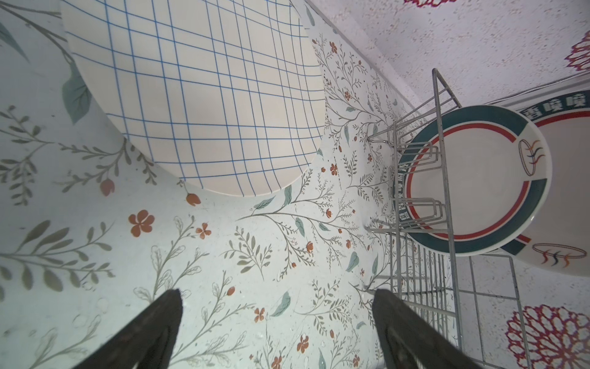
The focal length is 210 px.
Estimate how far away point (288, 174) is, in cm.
22.4
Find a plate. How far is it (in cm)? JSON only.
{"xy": [201, 74], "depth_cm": 18.4}
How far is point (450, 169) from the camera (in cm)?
30.6
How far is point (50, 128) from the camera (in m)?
0.12
